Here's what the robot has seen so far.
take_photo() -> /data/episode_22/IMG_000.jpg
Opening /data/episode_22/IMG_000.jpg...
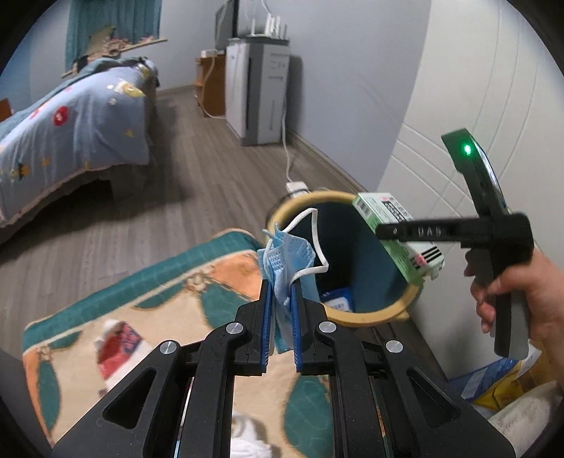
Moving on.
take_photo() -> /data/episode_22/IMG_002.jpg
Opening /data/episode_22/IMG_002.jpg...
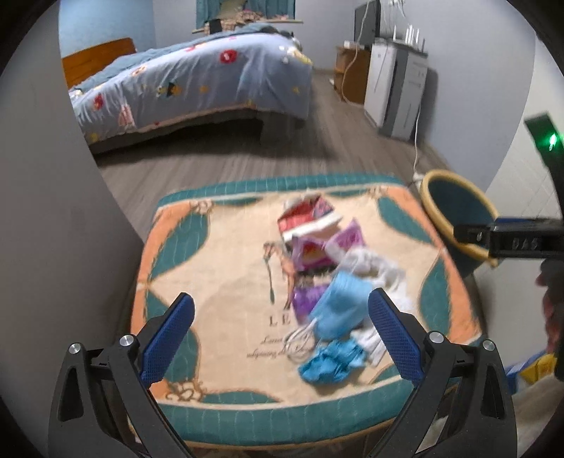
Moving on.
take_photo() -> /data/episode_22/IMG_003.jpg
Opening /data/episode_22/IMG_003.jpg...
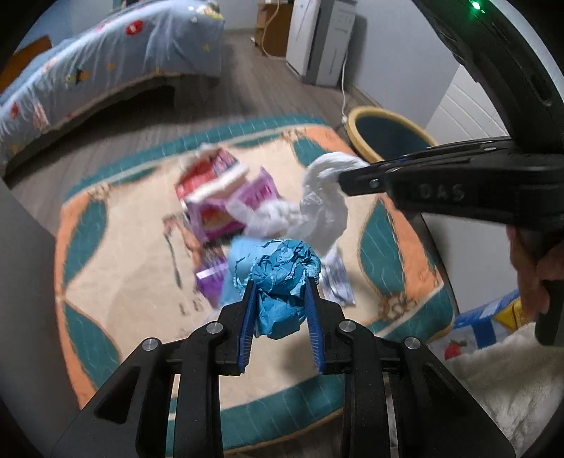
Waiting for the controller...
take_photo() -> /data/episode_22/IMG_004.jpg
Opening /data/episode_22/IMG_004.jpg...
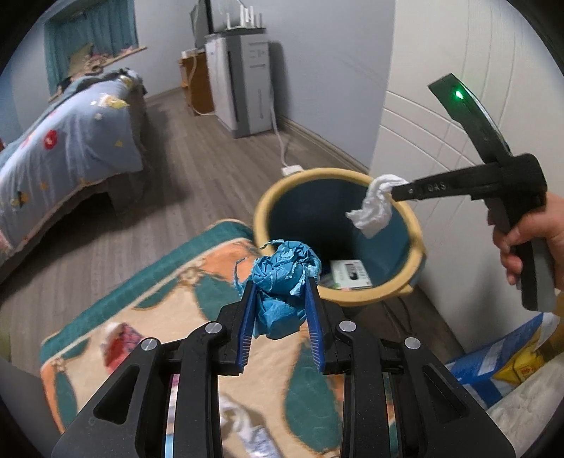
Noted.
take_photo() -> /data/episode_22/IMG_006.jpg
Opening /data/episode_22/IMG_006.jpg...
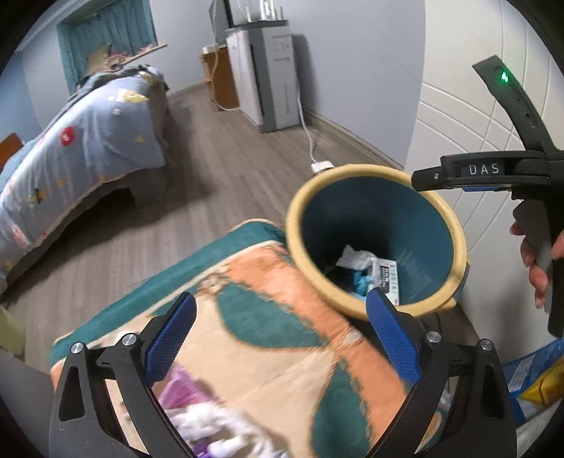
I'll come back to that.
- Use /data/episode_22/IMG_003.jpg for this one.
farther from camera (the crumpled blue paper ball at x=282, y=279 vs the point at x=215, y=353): The crumpled blue paper ball at x=282, y=279.
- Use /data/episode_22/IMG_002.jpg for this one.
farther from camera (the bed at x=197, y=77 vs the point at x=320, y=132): The point at x=320, y=132.
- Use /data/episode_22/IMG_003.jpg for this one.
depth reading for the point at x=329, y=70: 97.1 centimeters.
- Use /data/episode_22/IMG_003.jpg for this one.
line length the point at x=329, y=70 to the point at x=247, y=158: 110.1 centimeters.
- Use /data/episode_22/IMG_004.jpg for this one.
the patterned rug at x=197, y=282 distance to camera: 27.4 centimeters.
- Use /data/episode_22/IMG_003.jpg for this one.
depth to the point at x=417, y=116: 67.0 centimeters.
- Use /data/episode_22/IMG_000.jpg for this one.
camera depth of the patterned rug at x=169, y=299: 25.6 centimeters.
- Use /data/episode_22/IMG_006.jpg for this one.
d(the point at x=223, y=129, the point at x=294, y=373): 131.8 centimeters.
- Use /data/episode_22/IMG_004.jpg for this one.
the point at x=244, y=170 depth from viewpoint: 87.2 centimeters.
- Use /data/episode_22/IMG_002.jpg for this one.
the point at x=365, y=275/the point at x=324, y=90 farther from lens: The point at x=324, y=90.
